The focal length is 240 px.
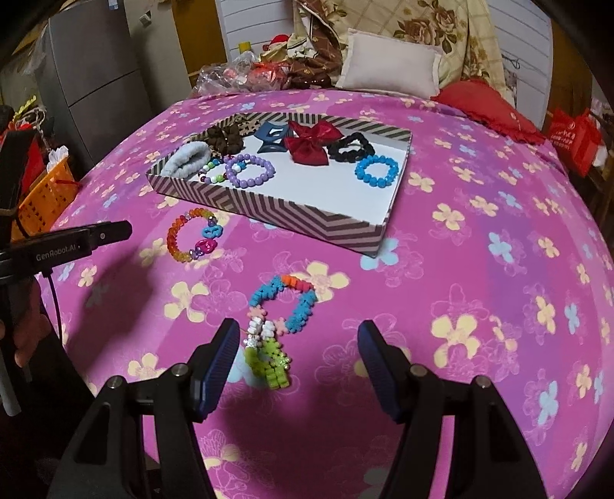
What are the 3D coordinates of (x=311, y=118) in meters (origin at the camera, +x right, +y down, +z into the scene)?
(0.025, -0.237, 0.333)

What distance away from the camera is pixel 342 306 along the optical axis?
0.17m

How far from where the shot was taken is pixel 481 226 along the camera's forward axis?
0.20m

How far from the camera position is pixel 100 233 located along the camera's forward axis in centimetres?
14.5

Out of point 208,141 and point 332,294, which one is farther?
point 208,141

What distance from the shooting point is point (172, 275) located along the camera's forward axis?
0.20 m

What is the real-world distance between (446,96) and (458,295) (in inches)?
31.46

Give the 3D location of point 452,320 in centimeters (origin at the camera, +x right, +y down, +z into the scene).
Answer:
(11.9, 4.4, 14.6)

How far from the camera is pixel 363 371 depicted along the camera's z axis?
13.6cm

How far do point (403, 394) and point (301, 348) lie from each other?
9.3 cm

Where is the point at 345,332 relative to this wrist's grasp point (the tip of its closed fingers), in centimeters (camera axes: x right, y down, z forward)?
(3.3, 1.2, 2.5)

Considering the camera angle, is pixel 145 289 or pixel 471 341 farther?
pixel 145 289

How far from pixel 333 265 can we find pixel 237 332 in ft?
0.34

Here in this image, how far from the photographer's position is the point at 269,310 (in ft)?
0.56

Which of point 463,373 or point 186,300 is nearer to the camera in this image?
point 463,373

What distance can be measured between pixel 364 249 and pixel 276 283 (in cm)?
7.6

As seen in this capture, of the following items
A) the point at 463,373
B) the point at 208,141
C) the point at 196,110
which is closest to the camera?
the point at 463,373

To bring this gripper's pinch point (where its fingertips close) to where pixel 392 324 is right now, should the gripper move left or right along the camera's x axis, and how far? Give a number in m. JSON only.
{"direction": "right", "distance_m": 0.067}

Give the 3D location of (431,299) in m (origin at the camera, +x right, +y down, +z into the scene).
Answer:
(0.105, 0.028, 0.160)

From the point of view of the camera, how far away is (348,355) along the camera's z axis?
0.14m

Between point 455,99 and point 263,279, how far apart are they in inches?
32.15

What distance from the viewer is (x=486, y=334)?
0.433 ft

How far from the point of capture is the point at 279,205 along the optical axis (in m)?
0.19

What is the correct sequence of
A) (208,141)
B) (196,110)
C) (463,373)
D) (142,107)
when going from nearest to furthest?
(463,373) < (208,141) < (196,110) < (142,107)

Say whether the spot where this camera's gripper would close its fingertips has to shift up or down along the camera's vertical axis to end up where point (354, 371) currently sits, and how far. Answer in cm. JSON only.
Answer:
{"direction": "down", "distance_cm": 3.4}

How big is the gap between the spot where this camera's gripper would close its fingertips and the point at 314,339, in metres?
0.03

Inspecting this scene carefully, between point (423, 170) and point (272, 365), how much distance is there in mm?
295
